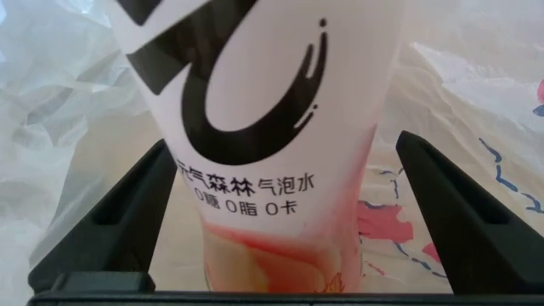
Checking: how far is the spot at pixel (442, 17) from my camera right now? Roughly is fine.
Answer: Somewhere near 11 centimetres.
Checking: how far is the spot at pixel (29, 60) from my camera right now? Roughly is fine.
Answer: Somewhere near 12 centimetres.
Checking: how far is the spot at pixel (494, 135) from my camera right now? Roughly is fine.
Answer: Somewhere near 14 centimetres.
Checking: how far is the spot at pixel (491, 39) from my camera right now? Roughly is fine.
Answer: Somewhere near 11 centimetres.
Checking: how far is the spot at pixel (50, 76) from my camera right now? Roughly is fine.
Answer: Somewhere near 12 centimetres.
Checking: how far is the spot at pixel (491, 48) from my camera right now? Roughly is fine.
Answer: Somewhere near 12 centimetres.
